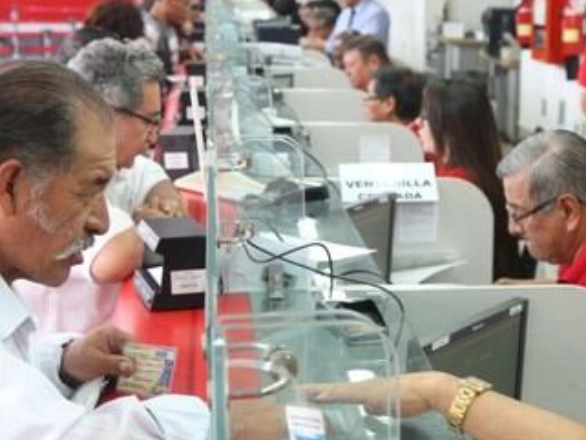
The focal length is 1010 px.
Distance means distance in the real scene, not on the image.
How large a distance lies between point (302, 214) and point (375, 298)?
26.5 inches

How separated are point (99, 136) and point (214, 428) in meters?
0.65

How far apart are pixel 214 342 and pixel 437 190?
83.8 inches

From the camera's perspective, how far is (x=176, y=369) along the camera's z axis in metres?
2.01

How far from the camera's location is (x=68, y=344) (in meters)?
1.89

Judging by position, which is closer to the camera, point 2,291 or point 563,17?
point 2,291

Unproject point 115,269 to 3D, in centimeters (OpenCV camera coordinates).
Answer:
(-45, 13, 258)

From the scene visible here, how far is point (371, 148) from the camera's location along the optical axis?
3939 mm

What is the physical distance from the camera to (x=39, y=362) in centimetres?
184

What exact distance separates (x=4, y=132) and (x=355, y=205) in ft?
4.84

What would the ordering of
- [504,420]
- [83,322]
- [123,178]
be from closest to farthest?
[504,420], [83,322], [123,178]

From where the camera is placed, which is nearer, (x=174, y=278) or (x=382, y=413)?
(x=382, y=413)

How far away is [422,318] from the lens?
2066mm

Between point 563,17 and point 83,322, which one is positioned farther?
point 563,17

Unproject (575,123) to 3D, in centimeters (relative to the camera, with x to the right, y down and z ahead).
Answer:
(236, -81, 833)

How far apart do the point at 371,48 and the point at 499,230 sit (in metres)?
2.62

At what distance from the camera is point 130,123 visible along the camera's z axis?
116 inches

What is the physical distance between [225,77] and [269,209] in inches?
69.2

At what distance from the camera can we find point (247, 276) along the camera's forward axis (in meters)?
1.90

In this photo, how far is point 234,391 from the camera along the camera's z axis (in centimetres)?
102

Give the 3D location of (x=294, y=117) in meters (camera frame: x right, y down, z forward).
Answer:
(0.01, -0.43, 4.25)

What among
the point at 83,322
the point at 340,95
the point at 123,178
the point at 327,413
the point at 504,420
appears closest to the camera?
the point at 327,413

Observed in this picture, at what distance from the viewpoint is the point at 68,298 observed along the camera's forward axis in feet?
8.47
